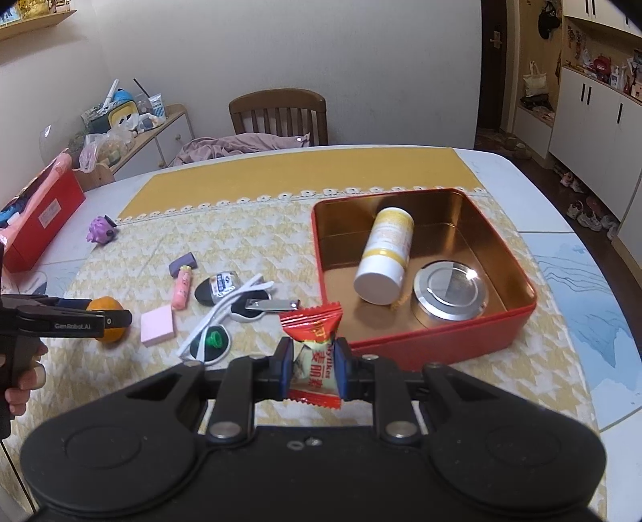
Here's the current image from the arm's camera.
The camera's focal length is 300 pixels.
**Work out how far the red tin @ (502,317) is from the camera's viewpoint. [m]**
0.197 m

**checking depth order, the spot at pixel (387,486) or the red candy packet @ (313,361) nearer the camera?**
the spot at pixel (387,486)

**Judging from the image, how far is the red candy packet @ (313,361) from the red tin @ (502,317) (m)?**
0.159 m

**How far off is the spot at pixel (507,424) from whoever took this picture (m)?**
0.051 m

